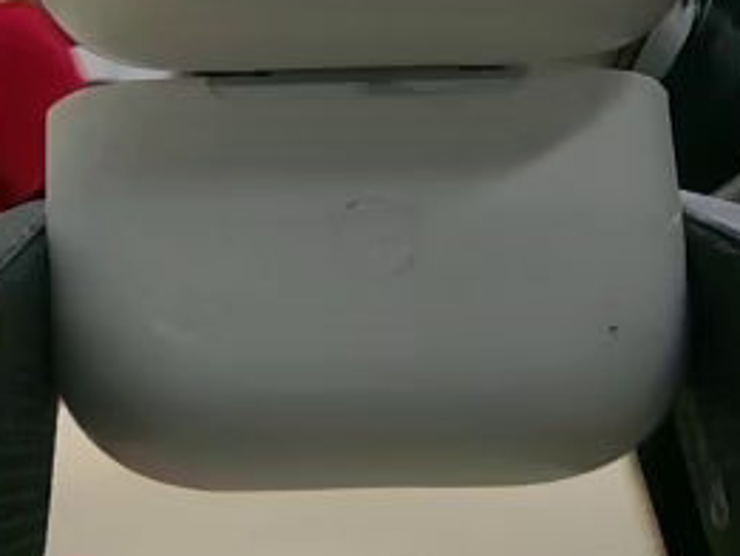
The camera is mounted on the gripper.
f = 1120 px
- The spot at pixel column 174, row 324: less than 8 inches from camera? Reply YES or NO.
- YES
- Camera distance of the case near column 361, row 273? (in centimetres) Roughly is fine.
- 9 centimetres
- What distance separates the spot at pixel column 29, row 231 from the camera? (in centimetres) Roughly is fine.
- 9 centimetres
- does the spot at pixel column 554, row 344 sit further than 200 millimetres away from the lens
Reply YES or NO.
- NO
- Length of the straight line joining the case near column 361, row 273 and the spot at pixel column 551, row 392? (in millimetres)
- 17 millimetres
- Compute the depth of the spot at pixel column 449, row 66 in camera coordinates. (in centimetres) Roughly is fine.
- 9 centimetres
